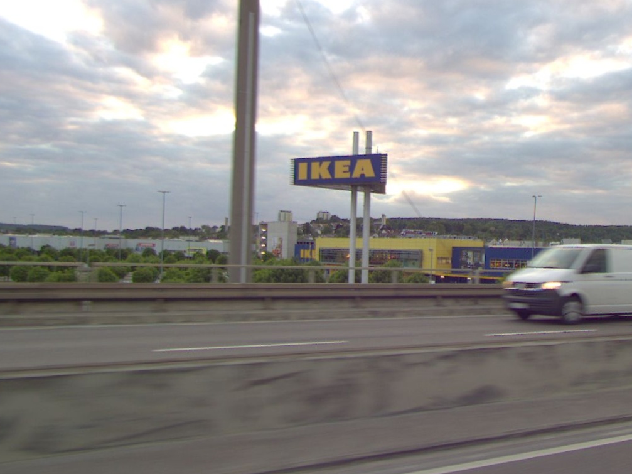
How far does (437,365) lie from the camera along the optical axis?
230 inches

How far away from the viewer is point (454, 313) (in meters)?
16.2

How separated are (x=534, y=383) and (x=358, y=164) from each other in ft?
215

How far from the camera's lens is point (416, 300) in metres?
16.5

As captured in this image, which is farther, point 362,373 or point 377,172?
point 377,172

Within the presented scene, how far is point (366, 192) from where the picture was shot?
238 ft

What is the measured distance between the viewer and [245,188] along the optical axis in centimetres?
1995

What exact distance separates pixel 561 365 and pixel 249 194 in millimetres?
14650

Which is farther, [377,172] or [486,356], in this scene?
[377,172]

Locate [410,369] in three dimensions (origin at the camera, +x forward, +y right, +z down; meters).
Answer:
(5.66, 0.88, 1.19)

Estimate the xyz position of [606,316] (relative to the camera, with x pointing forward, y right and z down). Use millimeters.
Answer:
(13900, 6946, 1810)

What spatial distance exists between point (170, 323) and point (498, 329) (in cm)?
674

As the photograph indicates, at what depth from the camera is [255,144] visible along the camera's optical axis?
20151mm

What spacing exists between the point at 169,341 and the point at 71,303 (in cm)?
414

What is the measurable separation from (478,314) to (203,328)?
7.48 m

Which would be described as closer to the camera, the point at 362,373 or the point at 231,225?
the point at 362,373

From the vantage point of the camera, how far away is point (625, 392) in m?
6.40

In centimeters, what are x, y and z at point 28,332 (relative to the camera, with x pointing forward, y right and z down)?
(1167, -493, 161)

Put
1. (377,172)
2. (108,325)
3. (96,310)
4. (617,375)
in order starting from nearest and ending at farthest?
(617,375) < (108,325) < (96,310) < (377,172)

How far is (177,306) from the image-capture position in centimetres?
1424

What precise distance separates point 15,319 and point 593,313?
40.1 feet

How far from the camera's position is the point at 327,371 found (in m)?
5.39

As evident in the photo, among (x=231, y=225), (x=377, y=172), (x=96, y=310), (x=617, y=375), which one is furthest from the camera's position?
(x=377, y=172)
